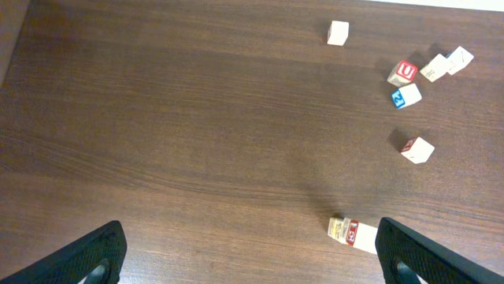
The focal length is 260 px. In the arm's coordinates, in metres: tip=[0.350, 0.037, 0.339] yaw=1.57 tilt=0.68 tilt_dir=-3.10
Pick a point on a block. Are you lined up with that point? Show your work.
Block: at (417, 151)
Spot straight below the gripper: (258, 208)
Error right in the image ≈ 0.262 m
Error up in the image ≈ 0.093 m
Image right, in the arm's axes = (cos(yaw), sin(yaw)) = (cos(1.57), sin(1.57)) = (0.001, 1.000)
Image up, in the arm's axes = (-sin(yaw), cos(yaw)) = (-1.000, 0.001)
Move = error right × image right + error up × image up = 0.262 × (0.001, 1.000) + 0.093 × (-1.000, 0.001) = (-0.093, 0.262) m
Goal = tip + move = (0.350, 0.037) + (-0.093, 0.262) = (0.257, 0.299) m
Length of the move = √((-0.093)² + 0.262²) = 0.278 m
Lined up (within 0.02 m)? 0.278 ≥ 0.02, so no
